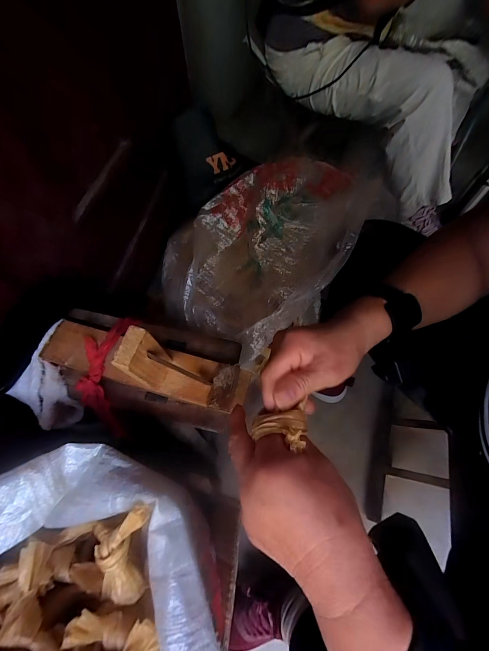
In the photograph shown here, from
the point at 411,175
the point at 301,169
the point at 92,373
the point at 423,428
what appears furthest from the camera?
the point at 411,175

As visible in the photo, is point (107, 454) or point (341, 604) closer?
point (341, 604)

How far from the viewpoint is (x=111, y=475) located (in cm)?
23.8

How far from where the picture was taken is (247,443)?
225 millimetres

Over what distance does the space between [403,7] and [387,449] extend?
1035 mm

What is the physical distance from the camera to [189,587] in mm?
195

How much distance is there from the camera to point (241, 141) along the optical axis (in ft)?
4.003

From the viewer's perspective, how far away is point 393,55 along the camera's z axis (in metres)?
0.622

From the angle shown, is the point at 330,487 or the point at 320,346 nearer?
the point at 330,487

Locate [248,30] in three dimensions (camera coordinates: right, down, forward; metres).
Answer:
(0.011, -0.833, 0.793)

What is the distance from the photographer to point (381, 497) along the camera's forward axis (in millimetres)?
612

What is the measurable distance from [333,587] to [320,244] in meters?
0.402

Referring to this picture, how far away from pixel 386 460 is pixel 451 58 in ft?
3.262

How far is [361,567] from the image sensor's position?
0.526 ft

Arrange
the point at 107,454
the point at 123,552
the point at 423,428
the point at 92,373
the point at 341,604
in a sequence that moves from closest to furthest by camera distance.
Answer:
the point at 341,604
the point at 123,552
the point at 107,454
the point at 92,373
the point at 423,428

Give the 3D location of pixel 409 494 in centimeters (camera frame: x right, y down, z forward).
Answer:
(36.4, 37.3, 62.0)

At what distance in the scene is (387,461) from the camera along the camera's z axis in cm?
63.0

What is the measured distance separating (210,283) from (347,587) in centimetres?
44.1

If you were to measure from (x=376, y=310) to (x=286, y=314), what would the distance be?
0.132m

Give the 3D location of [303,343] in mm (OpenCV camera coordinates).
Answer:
(51, 15, 242)

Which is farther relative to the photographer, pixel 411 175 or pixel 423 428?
pixel 411 175

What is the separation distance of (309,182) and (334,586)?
0.448 m

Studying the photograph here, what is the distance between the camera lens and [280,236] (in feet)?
1.427
